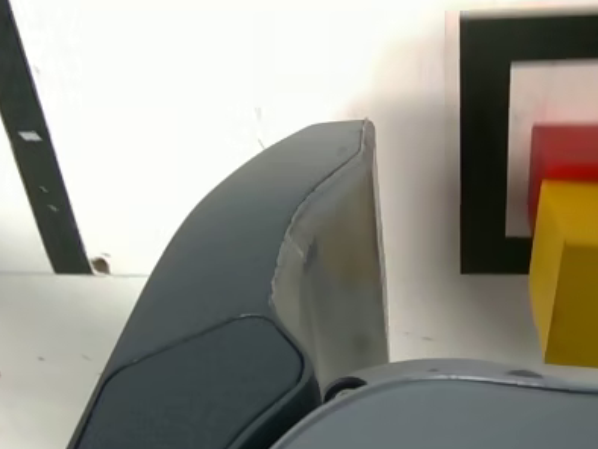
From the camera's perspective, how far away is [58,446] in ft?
1.160

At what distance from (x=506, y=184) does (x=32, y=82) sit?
0.637ft

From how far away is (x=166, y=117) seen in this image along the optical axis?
242mm

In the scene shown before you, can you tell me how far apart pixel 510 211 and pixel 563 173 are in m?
0.051

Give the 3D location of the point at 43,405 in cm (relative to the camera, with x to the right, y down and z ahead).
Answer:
(-13.5, 9.6, 34.0)

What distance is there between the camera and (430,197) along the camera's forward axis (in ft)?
0.764

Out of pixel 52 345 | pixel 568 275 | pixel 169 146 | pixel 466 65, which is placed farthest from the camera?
pixel 52 345

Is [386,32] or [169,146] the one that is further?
[169,146]

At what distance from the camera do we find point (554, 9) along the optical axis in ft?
0.622

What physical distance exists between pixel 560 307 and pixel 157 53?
0.171 metres

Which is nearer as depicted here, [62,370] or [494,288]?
[494,288]

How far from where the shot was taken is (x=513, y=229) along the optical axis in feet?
0.758

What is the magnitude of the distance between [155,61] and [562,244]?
0.164 metres

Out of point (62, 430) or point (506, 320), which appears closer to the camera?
point (506, 320)

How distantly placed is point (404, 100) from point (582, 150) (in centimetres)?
6.6

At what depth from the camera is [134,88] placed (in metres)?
0.240

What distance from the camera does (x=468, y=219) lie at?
0.233 meters

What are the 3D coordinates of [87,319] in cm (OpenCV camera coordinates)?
(-10.1, 4.5, 30.3)

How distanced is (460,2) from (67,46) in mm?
152

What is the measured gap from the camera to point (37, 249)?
0.949 feet

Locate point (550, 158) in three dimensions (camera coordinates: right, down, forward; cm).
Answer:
(8.1, -2.1, 18.2)

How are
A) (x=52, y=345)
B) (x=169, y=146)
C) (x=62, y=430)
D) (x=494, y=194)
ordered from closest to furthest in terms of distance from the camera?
1. (x=494, y=194)
2. (x=169, y=146)
3. (x=52, y=345)
4. (x=62, y=430)

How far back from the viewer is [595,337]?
0.158 m
